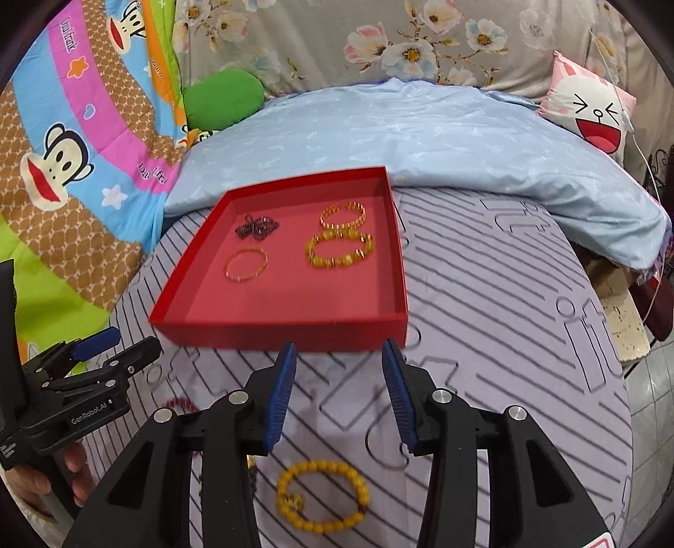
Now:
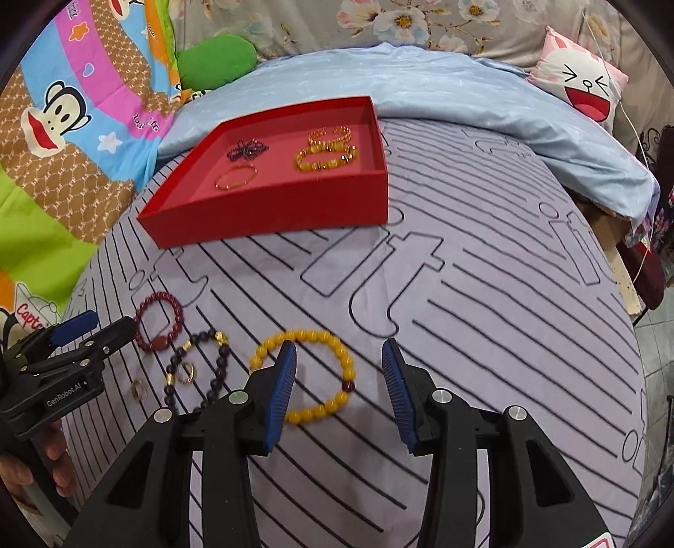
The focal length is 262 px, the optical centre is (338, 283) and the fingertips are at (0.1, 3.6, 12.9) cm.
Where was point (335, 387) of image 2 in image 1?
[352, 507]
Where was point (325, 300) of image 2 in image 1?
[344, 434]
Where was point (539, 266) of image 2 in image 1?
[548, 383]
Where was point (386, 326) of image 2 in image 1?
[398, 459]
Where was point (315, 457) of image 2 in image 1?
out of view
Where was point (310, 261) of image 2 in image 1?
[328, 391]
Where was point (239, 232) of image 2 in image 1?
[255, 347]
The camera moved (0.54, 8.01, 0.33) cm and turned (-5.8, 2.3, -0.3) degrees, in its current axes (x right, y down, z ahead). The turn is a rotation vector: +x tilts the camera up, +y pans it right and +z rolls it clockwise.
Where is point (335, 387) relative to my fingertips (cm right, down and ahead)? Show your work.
Same point in image 1: (352, 507)
Lens distortion: too large to triangulate
Depth ≈ 14.2 cm
Right of the camera ≈ -0.2 cm
Down from the camera ≈ 6.0 cm
Offset = (right, down, depth) - fingertips = (-0.2, 6.0, 14.2) - (0.1, 3.6, 12.9) = (-0.3, 2.4, 1.3) cm
Between the fingers? no
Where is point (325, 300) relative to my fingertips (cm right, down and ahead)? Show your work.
Same point in image 1: (344, 434)
Lens distortion: too large to triangulate
Depth ≈ 17.5 cm
Right of the camera = (x - centre x) × depth / focal length = (325 - 338) × 17.5 / 262 = -0.9 cm
Down from the camera = (y - centre y) × depth / focal length = (300 - 283) × 17.5 / 262 = 1.1 cm
Offset = (right, down, depth) - fingertips = (-0.9, 1.1, 17.5) - (0.1, 3.6, 12.9) = (-1.0, -2.5, 4.6) cm
Between the fingers? no
